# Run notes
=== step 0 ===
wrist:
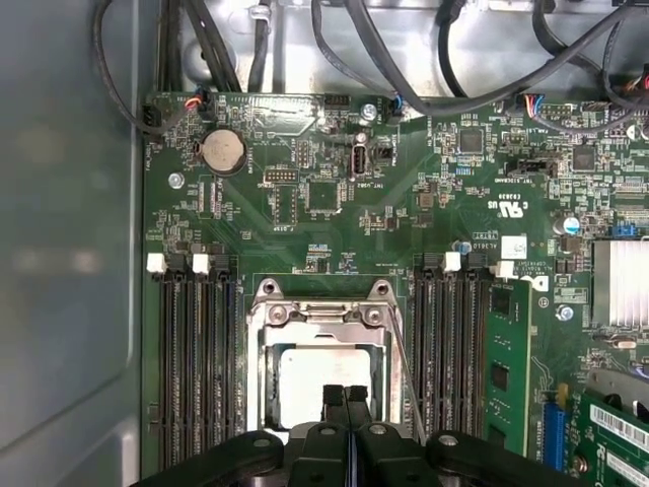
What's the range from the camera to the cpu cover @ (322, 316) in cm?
Roughly 19.3 cm.
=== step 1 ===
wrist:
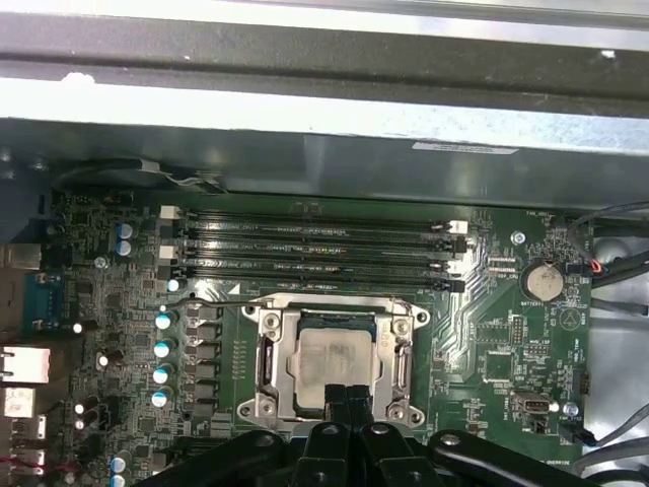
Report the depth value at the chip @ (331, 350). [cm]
Roughly 21.2 cm.
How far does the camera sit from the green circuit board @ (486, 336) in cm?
Roughly 22.3 cm.
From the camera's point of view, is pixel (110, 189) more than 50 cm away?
Nope.
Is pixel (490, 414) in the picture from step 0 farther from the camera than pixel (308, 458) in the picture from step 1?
Yep.
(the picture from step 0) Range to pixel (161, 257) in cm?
Roughly 18.0 cm.
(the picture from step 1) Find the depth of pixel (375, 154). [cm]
Roughly 13.3 cm.
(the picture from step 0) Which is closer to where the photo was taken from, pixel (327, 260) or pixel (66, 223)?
Pixel (66, 223).
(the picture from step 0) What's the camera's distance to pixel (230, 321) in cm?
Roughly 19.6 cm.
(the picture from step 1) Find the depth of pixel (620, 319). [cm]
Roughly 24.0 cm.
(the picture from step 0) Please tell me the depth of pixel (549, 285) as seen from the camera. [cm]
Roughly 20.2 cm.
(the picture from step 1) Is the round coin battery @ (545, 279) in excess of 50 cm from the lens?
Nope.
